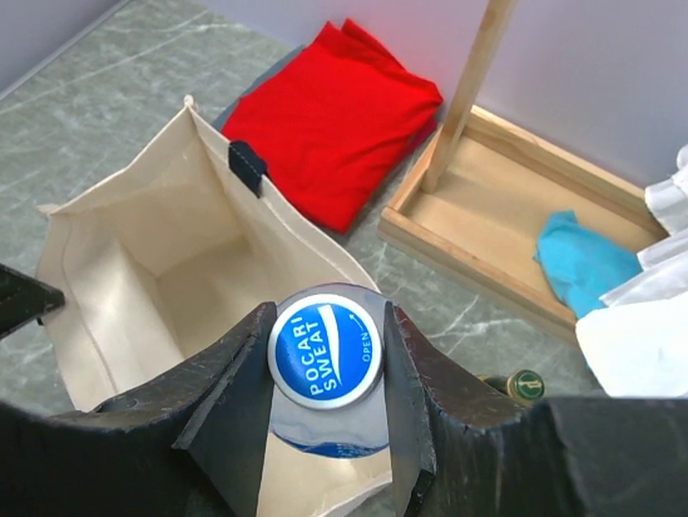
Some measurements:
(1) distance camera the surface at (501, 45)
Solution: Approx. 24.4 inches
(2) Identify whichever of the surface at (495, 377) and the surface at (473, 124) lies farther from the camera.
Solution: The surface at (473, 124)
(3) Depth reading at the surface at (648, 282)?
Solution: Approx. 15.1 inches
(4) distance camera the surface at (639, 161)
Solution: Approx. 25.1 inches
(5) Tell which is farther away: the surface at (402, 221) or the surface at (281, 400).
Solution: The surface at (402, 221)
(6) Using depth, how far is the surface at (639, 161) from the surface at (473, 124)?
Solution: Approx. 8.8 inches
